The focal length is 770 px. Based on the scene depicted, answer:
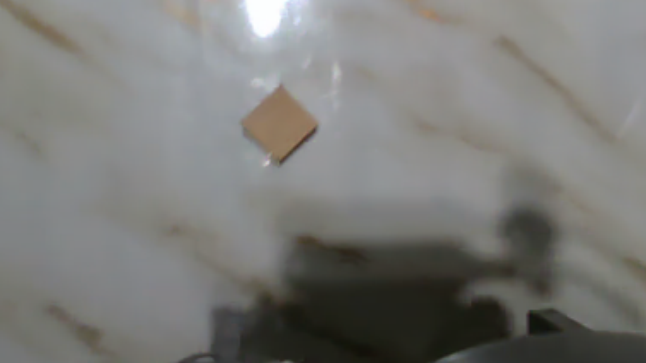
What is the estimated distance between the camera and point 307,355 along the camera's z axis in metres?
0.45

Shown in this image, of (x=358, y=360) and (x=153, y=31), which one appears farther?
(x=358, y=360)

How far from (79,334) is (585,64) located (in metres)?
0.32

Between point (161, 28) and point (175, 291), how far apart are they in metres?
0.15

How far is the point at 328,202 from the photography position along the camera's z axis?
438 millimetres

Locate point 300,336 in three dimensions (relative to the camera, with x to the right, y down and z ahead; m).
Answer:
(-0.013, 0.088, 0.446)

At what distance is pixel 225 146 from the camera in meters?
0.43

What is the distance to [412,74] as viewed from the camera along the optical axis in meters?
0.43

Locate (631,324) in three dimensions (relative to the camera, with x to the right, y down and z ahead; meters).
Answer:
(0.170, 0.079, 0.455)

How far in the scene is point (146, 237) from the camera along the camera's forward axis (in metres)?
0.43

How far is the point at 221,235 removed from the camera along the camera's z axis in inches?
17.18

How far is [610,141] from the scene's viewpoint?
1.454 feet

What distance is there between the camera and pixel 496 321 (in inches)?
17.76

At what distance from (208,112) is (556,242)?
206 millimetres

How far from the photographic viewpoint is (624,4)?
1.432 ft

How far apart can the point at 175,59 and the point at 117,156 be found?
64mm

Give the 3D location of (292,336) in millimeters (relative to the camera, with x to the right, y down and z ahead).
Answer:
(-18, 88, 445)

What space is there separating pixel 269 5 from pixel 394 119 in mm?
94

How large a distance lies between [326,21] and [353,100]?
46 millimetres
